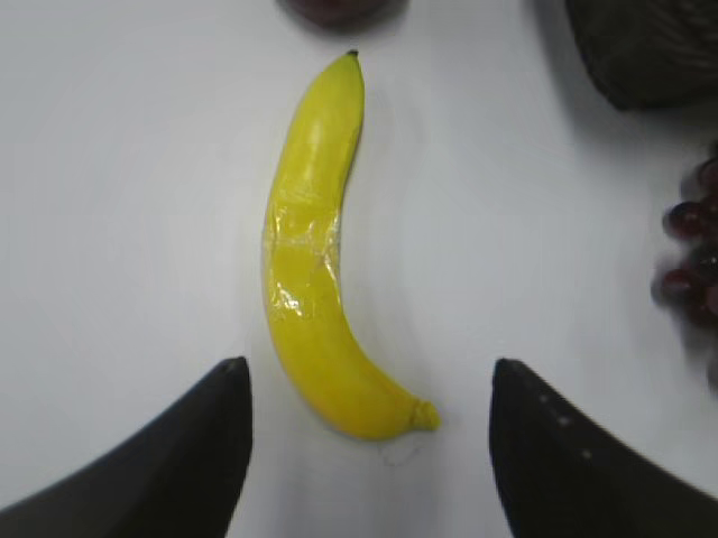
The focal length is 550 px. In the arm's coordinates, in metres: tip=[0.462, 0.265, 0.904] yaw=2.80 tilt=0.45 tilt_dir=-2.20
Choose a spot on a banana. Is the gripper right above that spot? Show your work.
Banana: pixel (357, 398)
Going straight down, the gripper lands at: (332, 350)
Error right in the picture ≈ 0.011 m
Error up in the picture ≈ -0.019 m
Picture right, in the arm's axes = (cos(yaw), sin(yaw)) = (cos(2.80), sin(2.80)) = (-0.942, 0.335)
Picture up, in the arm's axes = (-sin(yaw), cos(yaw)) = (-0.335, -0.942)
Move = error right × picture right + error up × picture up = 0.011 × (-0.942, 0.335) + (-0.019) × (-0.335, -0.942) = (-0.004, 0.022) m
New position = tip + move = (0.462, 0.265) + (-0.004, 0.022) = (0.458, 0.287) m
Distance to move = √((-0.004)² + 0.022²) = 0.022 m
Lined up (within 0.02 m)? 0.022 ≥ 0.02, so no
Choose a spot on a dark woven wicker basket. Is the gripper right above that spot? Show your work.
Dark woven wicker basket: pixel (649, 50)
Going straight down, the gripper lands at: (332, 350)
Error right in the picture ≈ 0.123 m
Error up in the picture ≈ 0.122 m
Picture right, in the arm's axes = (cos(yaw), sin(yaw)) = (cos(2.80), sin(2.80)) = (-0.942, 0.335)
Picture up, in the arm's axes = (-sin(yaw), cos(yaw)) = (-0.335, -0.942)
Move = error right × picture right + error up × picture up = 0.123 × (-0.942, 0.335) + 0.122 × (-0.335, -0.942) = (-0.157, -0.074) m
New position = tip + move = (0.462, 0.265) + (-0.157, -0.074) = (0.305, 0.191) m
Distance to move = √((-0.157)² + (-0.074)²) = 0.174 m
Lined up (within 0.02 m)? 0.174 ≥ 0.02, so no
